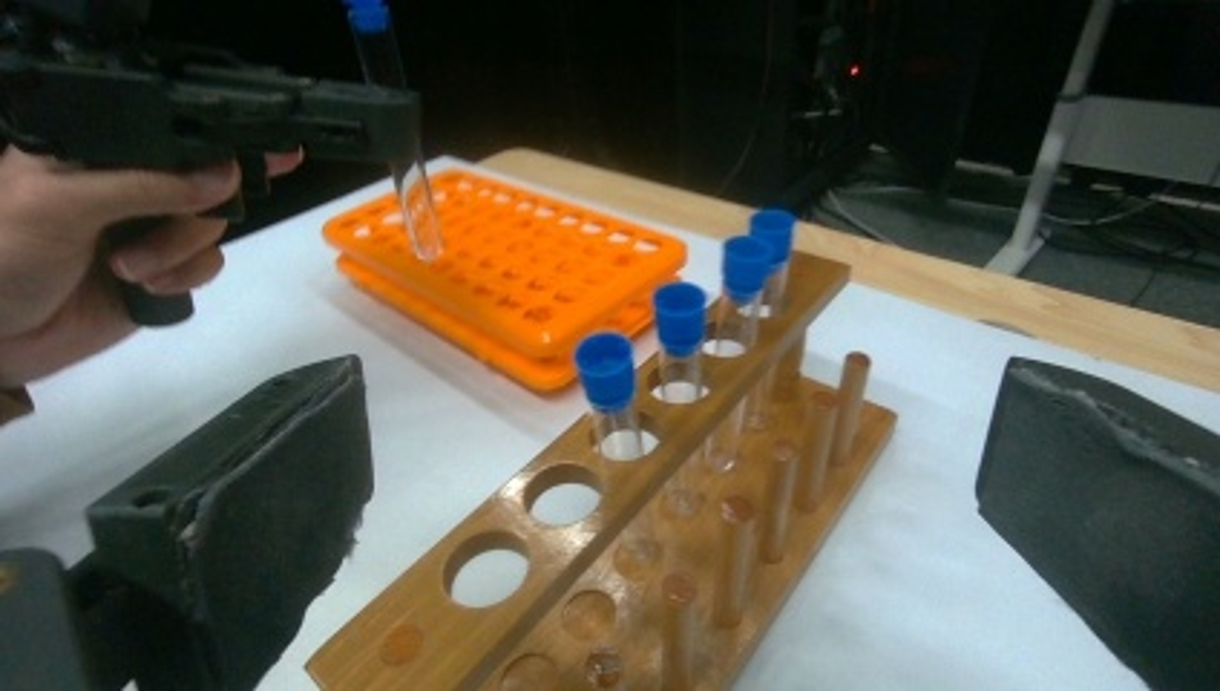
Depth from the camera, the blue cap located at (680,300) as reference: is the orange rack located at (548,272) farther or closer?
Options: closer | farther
farther
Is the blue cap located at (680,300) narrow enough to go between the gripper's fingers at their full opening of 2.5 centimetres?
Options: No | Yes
Yes
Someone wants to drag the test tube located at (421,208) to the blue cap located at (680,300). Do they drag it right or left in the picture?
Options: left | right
right
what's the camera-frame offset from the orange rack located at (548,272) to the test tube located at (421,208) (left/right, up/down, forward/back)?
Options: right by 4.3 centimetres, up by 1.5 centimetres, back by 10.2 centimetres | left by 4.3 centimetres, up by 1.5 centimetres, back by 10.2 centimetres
left by 4.3 centimetres, up by 1.5 centimetres, back by 10.2 centimetres
